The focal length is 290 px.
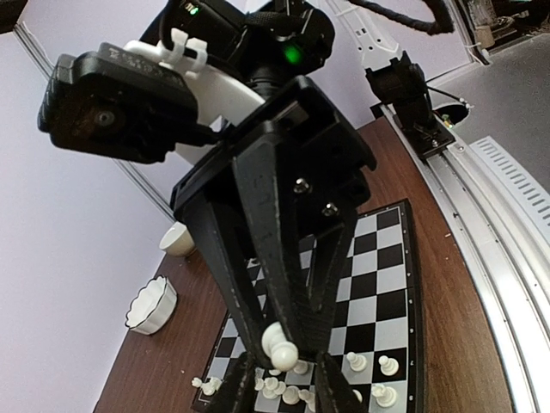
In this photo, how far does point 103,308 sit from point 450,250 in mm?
732

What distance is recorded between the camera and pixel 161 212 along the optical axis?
916 mm

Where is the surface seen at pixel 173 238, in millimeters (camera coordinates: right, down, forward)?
(-287, 63, 718)

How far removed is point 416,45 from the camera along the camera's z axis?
57.0 cm

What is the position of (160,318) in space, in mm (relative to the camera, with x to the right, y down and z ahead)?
(-241, 204, 508)

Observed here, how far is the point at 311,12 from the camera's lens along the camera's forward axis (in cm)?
19.5

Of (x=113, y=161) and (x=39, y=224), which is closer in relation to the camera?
(x=39, y=224)

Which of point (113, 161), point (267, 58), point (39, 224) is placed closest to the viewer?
point (267, 58)

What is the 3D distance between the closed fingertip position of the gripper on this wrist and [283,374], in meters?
0.214

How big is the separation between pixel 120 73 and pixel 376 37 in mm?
408

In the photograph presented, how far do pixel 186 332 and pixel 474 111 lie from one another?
0.642 m

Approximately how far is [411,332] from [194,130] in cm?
23.8

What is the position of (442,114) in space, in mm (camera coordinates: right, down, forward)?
(302, -189, 471)

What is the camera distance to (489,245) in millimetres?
249

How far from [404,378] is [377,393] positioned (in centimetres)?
2.6

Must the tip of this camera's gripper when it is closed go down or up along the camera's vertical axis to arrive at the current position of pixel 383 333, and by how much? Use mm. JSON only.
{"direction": "down", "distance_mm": 58}

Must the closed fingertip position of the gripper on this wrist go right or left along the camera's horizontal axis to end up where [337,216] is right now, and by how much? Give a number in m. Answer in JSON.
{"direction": "right", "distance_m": 0.024}

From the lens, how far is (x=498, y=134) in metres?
0.341

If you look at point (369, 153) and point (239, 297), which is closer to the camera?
point (239, 297)

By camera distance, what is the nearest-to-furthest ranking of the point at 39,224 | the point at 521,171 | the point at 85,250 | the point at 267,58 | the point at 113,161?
the point at 267,58 → the point at 521,171 → the point at 39,224 → the point at 85,250 → the point at 113,161

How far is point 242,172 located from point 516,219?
0.978 ft

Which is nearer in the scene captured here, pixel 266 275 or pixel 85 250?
pixel 266 275

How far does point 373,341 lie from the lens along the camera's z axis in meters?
0.246

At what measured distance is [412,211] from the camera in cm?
36.0

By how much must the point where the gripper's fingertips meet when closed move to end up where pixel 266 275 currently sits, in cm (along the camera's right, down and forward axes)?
(-0.7, -3.2, 0.5)

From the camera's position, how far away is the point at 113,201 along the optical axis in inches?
30.01

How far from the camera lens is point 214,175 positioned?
0.122m
